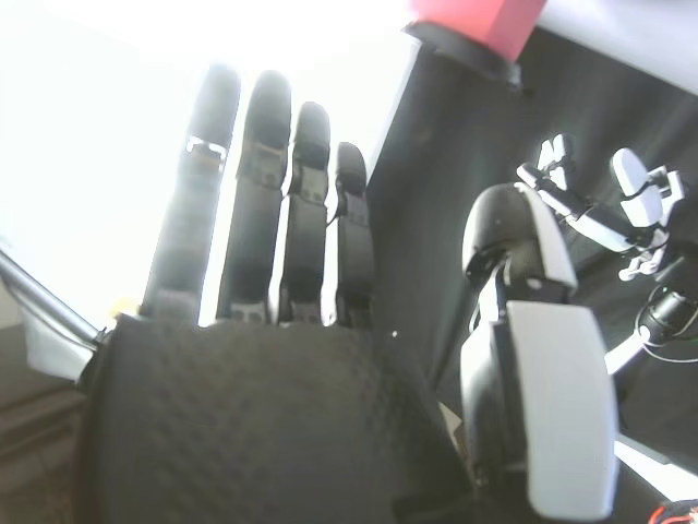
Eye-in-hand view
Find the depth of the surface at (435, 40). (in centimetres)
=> about 33.7 centimetres
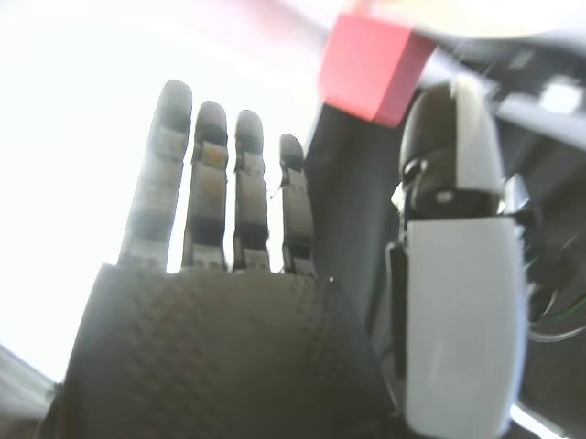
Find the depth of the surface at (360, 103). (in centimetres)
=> about 38.1 centimetres
